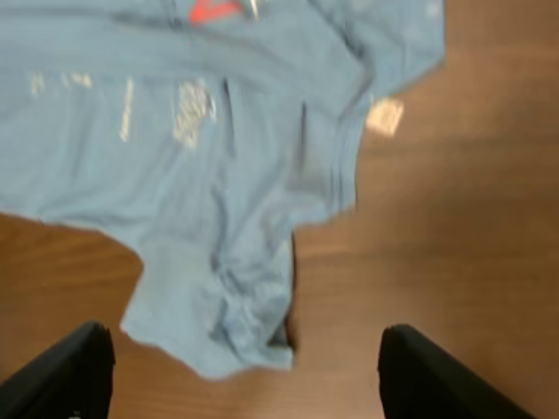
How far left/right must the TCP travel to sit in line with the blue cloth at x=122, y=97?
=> left 12.4cm
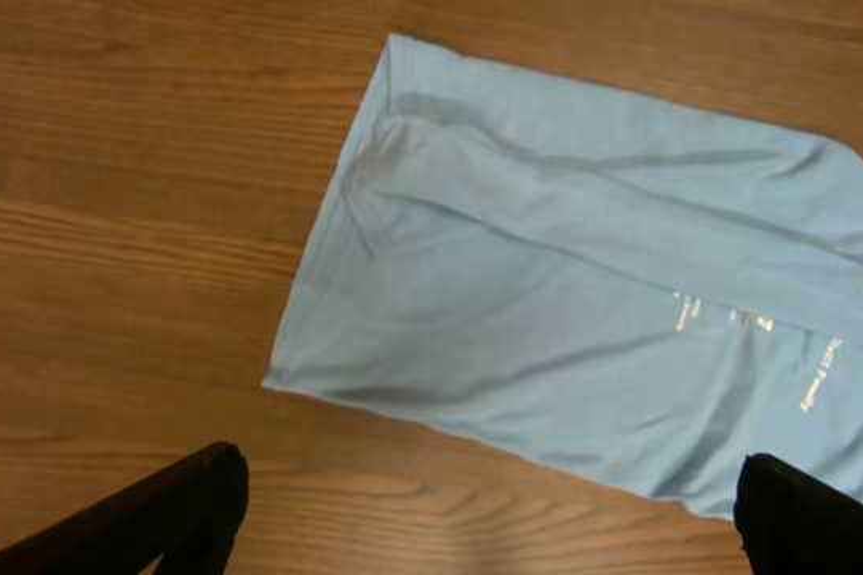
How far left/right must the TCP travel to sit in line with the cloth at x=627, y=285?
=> right 9.6cm
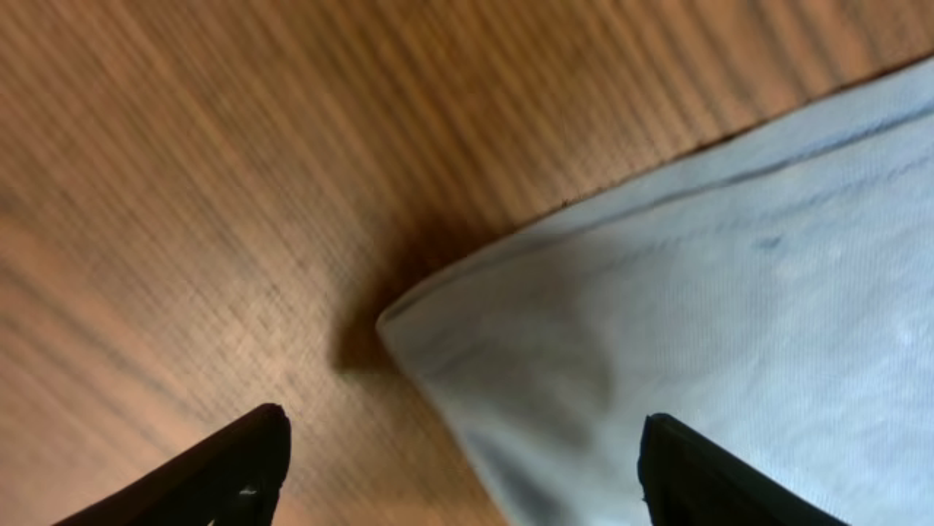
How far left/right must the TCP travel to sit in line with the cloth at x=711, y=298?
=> right 5.5cm
